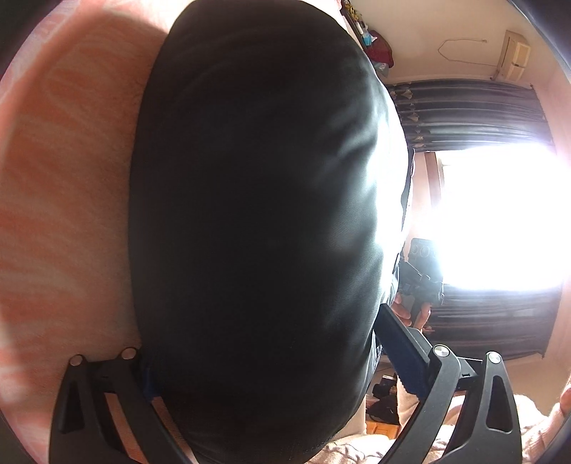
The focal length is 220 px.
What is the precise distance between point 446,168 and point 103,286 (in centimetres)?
274.3

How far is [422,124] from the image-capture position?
1.809 m

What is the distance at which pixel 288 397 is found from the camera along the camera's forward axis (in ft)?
0.235

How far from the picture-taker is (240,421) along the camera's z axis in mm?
67

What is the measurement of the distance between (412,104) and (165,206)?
281.0cm

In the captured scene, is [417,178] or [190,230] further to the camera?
[417,178]

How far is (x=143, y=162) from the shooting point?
0.062 meters

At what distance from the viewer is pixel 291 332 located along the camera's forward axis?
0.233 feet

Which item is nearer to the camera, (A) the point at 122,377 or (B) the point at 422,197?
(A) the point at 122,377

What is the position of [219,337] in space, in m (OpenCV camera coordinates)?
(-0.021, 0.031, 0.065)

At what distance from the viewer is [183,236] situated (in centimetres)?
6.2

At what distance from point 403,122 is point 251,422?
8.877 feet

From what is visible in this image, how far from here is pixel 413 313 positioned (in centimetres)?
33.3

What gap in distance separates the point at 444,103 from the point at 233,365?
2864 mm

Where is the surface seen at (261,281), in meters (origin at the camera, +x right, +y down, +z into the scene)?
(-0.007, 0.012, 0.067)

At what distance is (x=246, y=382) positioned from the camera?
0.222ft
